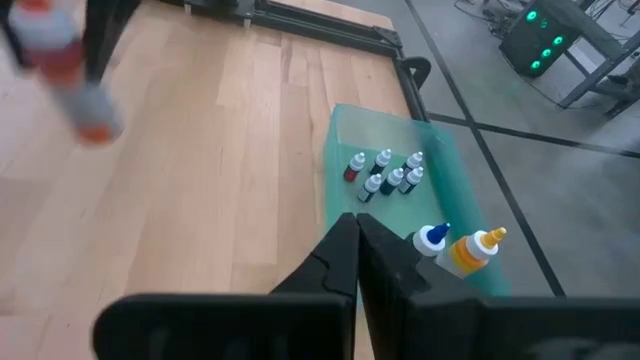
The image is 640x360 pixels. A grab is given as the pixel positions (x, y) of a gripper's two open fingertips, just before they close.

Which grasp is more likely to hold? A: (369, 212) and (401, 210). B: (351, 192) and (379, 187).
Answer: B

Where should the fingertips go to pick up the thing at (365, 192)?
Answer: [[362, 181], [371, 203]]

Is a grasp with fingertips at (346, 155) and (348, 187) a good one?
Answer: Yes

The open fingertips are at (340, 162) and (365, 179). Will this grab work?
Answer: Yes

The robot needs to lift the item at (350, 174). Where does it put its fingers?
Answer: [[339, 165], [364, 179]]

